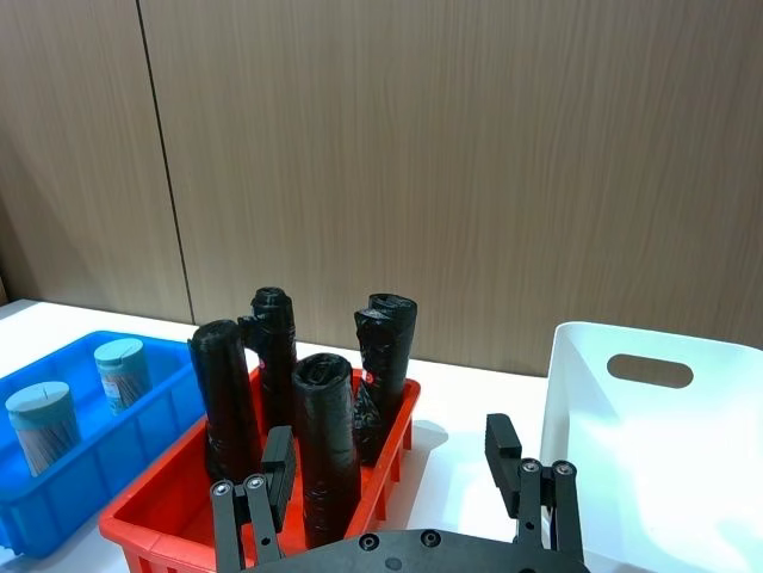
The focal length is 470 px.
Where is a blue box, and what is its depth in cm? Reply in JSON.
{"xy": [43, 507], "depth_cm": 35.7}
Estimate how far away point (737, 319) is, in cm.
51.9
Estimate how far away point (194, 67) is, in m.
0.608
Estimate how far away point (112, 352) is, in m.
0.504
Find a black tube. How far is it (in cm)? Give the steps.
Position in the image: (234, 453)
Endpoints: (205, 405), (250, 398)
Size in pixels = √((250 − 205)² + (405 − 398)²) = 46 px
True size ≈ 3.6 cm
Depth = focal length × true size / size in pixels = 470 × 3.6 / 46 = 36.8 cm
